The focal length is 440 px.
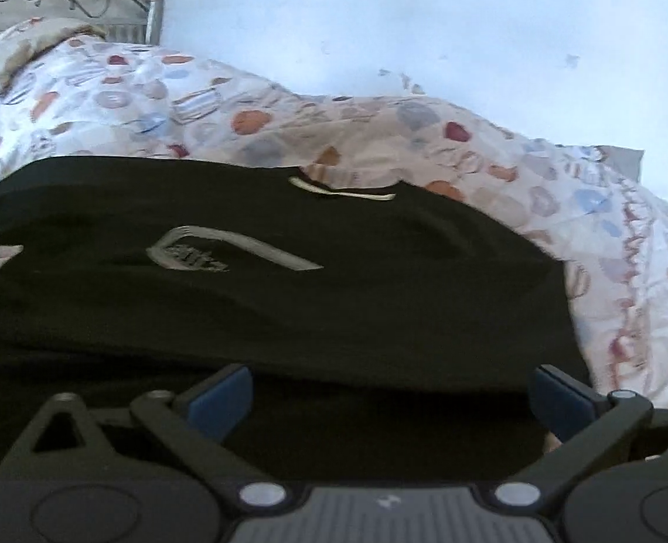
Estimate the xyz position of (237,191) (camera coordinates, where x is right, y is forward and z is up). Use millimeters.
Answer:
(-113, 489, 91)

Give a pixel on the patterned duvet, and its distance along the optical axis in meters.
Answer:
(164,115), 0.608 meters

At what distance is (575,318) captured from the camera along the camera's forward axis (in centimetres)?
34.0

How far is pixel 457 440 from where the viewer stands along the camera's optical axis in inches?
8.45

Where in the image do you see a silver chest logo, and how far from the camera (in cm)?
(228,253), 37.7 cm

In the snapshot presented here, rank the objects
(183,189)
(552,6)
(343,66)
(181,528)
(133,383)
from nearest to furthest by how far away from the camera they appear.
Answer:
(181,528)
(133,383)
(183,189)
(552,6)
(343,66)

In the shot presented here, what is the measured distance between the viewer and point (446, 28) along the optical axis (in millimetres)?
1214

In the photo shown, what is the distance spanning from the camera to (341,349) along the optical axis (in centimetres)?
27.6

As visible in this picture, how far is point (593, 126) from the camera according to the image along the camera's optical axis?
1.138 m

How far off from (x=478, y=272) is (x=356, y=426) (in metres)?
0.210

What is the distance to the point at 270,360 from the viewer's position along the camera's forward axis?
0.254m

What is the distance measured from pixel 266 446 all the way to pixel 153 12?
198.3 centimetres

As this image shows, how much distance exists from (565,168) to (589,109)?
30.53 inches

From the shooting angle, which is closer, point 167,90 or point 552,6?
point 167,90

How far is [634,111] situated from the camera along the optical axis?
3.464ft

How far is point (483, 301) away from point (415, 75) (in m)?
1.201

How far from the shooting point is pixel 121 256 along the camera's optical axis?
0.358 meters

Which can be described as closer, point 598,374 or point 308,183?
point 598,374

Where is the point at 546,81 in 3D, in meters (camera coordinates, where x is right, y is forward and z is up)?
(0.652, 1.149, 0.600)
